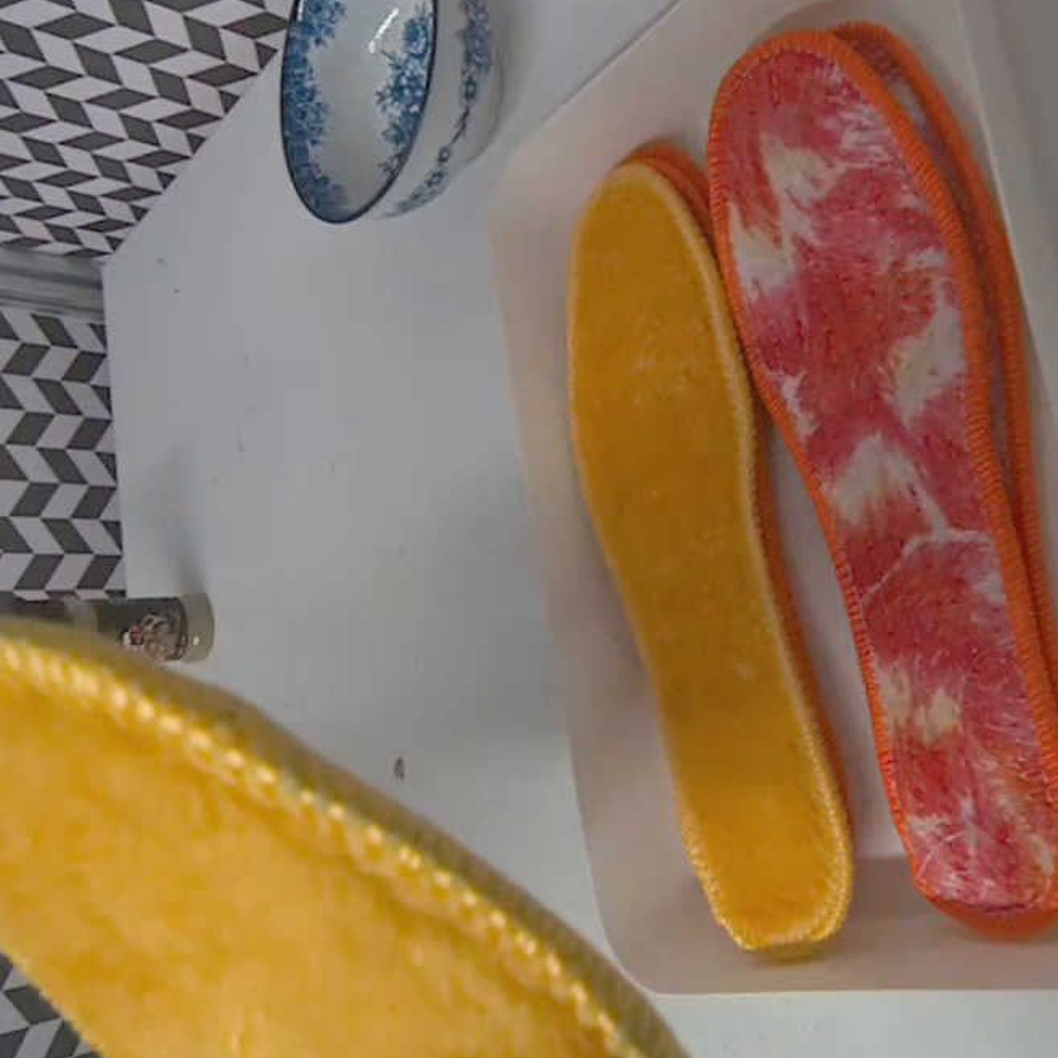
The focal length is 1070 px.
Suppose a caption reads 'the yellow insole at [661, 386] appears on the right side of the orange-edged insole at [854, 217]'. Is the caption correct? no
Taking horizontal pixel position as a number rising toward the right, does the yellow insole at [661, 386] score lower than the orange-edged insole at [854, 217]? yes
With image rows numbered from the top starting at zero, is the row number of the yellow insole at [661, 386] smaller than that of the orange-edged insole at [854, 217]? no
